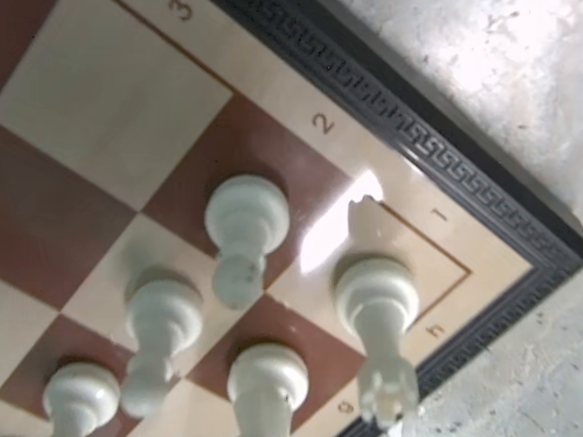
* **camera-nearest of the point at <312, 357> and the point at <360, 322>:** The point at <360, 322>.
* **camera-nearest of the point at <94, 353> and the point at <121, 173>:** The point at <121, 173>.
* **the point at <99, 48> depth estimate:** 4.0 in.
* **the point at <337, 217> depth from viewpoint:** 4.7 in.
* **dist the point at <94, 353> to the point at <337, 217>:** 2.5 in.
